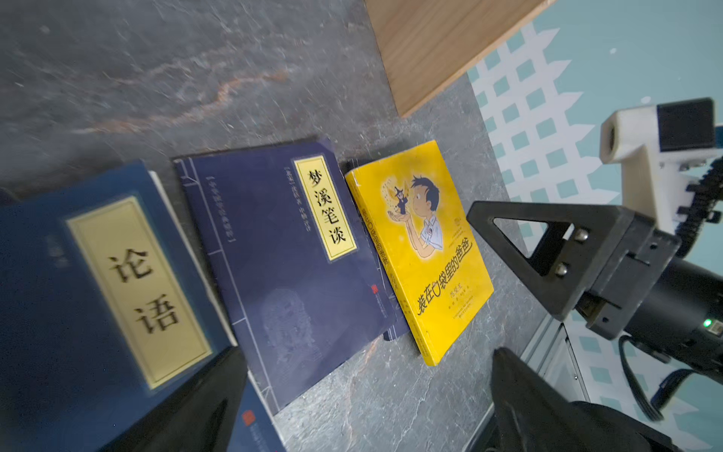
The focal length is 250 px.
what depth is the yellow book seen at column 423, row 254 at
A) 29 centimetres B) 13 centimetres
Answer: A
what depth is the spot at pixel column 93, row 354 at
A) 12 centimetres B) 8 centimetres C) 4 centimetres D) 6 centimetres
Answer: A
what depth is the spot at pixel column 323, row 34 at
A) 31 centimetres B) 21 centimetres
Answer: A
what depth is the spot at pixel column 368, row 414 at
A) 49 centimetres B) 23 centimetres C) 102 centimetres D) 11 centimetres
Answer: B
